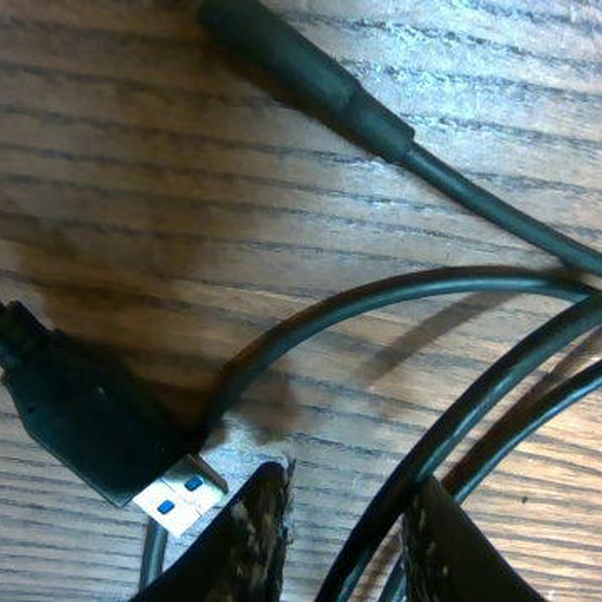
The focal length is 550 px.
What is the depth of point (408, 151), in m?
0.088
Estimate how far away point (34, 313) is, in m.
0.090
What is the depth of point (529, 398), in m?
0.111
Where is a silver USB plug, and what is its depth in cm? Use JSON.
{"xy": [186, 492], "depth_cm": 9.4}
